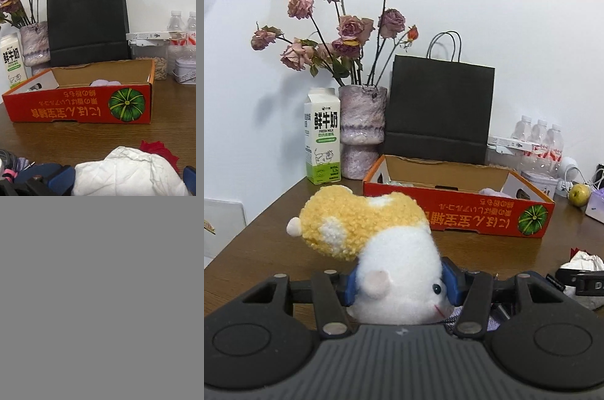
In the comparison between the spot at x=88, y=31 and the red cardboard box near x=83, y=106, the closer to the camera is the red cardboard box near x=83, y=106.
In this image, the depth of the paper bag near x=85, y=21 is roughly 47 centimeters.
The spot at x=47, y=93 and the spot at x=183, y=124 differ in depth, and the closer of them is the spot at x=183, y=124.
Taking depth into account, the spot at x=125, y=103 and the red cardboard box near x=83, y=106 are 7 centimeters apart.
